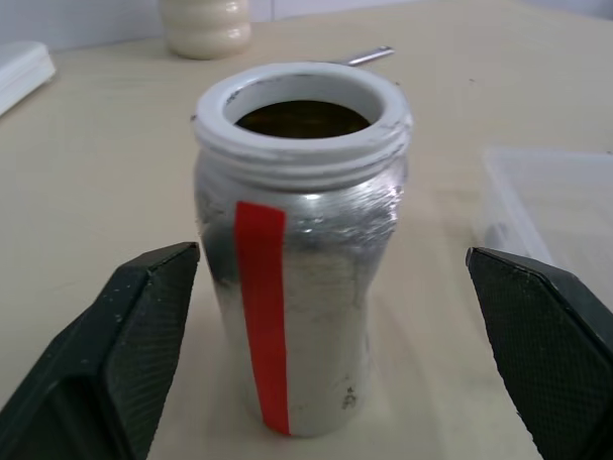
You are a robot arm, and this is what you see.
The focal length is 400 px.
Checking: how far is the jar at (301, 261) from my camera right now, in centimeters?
8 cm
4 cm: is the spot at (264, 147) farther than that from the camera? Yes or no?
yes
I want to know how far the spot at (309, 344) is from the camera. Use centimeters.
10 cm
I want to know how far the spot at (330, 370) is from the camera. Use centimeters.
11 cm
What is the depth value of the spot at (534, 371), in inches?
3 in
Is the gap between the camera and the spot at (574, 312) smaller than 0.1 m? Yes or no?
yes
